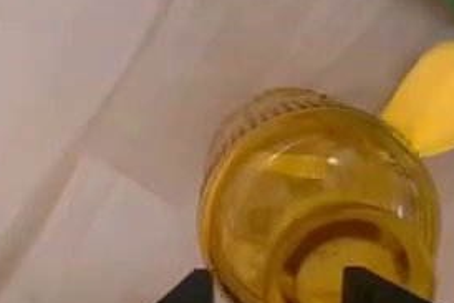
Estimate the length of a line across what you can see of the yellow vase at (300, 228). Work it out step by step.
Physical span ~ 5.6 cm
Edge pixels: (223, 287), (406, 148)
Span in the image = sqrt((406 - 223)**2 + (287 - 148)**2) = 230 px
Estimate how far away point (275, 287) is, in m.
0.110
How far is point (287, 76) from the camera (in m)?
0.215
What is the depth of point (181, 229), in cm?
23.0
